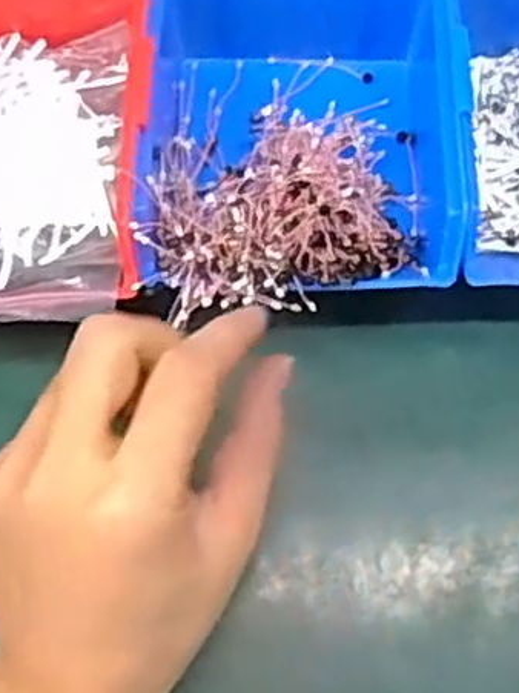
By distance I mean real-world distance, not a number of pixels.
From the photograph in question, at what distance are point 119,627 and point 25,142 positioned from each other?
0.669 ft

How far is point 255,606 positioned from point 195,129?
8.08 inches

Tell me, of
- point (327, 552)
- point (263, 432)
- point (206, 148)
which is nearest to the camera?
point (263, 432)

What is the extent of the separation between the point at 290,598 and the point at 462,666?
0.07 m

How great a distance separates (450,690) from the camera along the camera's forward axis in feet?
1.16

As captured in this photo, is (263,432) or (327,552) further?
(327,552)

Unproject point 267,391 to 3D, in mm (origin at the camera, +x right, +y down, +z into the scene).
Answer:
(3, 15, 324)

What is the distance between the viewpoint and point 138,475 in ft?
0.89

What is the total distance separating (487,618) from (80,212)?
22.2 centimetres

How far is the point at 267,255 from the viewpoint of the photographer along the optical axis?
0.36 meters

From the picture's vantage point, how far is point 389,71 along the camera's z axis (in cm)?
42.8

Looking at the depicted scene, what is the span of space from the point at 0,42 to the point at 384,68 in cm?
17.1

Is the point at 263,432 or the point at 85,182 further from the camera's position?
the point at 85,182

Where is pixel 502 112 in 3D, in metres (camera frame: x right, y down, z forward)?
(0.109, -0.105, 0.417)

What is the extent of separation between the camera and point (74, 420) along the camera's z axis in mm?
281

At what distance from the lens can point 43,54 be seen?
1.333ft

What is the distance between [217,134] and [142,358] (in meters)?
0.16

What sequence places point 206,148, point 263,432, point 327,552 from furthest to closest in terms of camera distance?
point 206,148, point 327,552, point 263,432

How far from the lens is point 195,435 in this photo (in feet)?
0.93

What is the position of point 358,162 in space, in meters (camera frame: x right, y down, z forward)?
(0.042, -0.080, 0.402)

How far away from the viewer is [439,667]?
356 mm

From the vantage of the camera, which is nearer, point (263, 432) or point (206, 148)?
point (263, 432)

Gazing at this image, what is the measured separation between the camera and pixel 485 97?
0.42 metres
